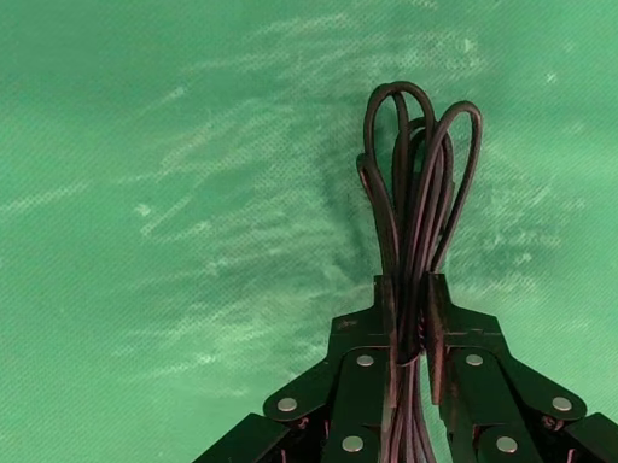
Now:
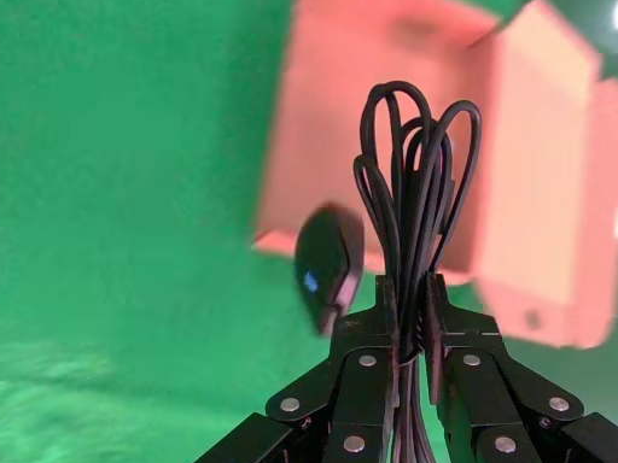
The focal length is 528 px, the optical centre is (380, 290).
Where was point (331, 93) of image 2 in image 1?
out of view
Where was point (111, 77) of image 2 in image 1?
out of view
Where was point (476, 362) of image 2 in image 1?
on the gripper
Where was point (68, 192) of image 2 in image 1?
out of view
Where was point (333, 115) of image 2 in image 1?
out of view
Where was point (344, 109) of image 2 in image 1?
out of view
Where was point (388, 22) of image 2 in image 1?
out of view
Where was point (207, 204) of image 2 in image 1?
out of view
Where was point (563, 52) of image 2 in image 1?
out of view
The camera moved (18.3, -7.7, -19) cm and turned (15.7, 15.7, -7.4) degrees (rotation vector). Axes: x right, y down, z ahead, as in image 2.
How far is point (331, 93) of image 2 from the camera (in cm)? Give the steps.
Same point in image 1: out of view, so can't triangulate
Depth by eye ≈ 44.1 cm
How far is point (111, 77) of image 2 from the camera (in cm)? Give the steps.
Same point in image 1: out of view, so can't triangulate
Depth by eye ≈ 37.9 cm
